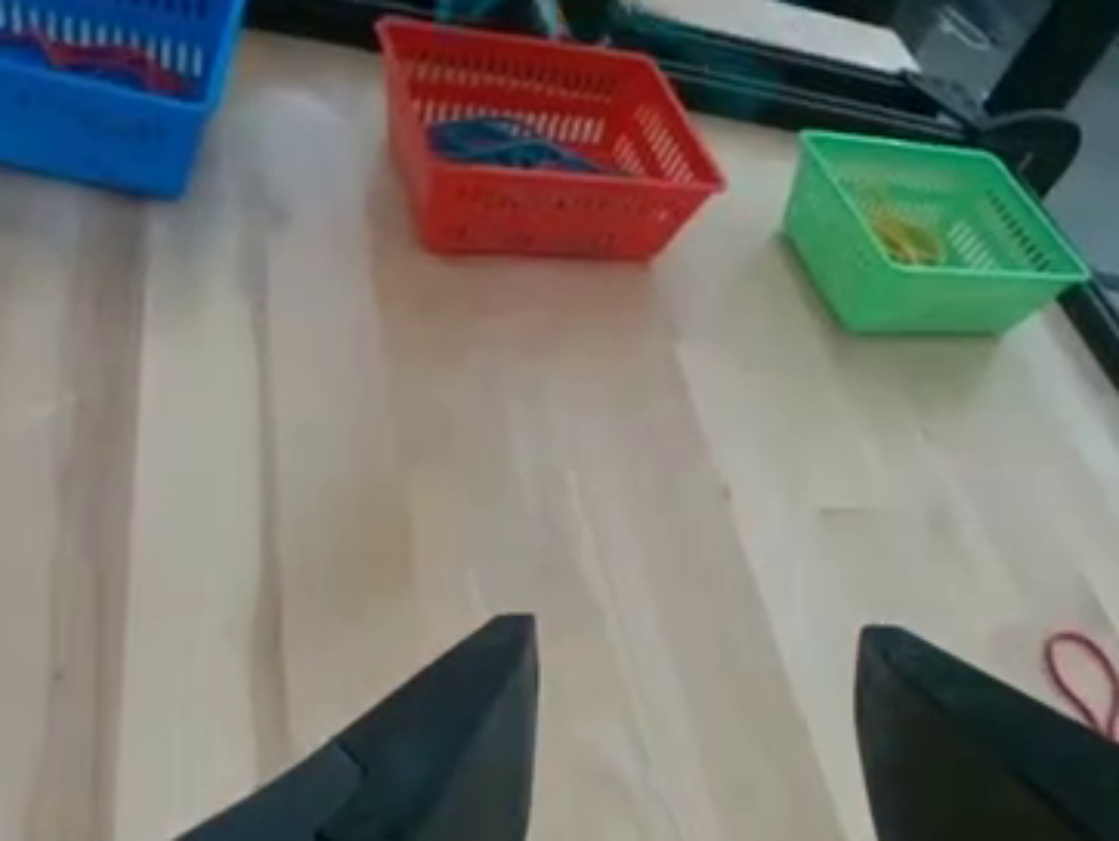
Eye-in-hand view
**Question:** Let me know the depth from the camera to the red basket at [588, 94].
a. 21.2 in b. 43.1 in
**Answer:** a

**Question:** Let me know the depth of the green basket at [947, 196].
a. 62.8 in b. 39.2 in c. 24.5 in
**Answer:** c

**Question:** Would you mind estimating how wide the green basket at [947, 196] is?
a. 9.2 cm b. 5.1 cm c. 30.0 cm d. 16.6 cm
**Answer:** d

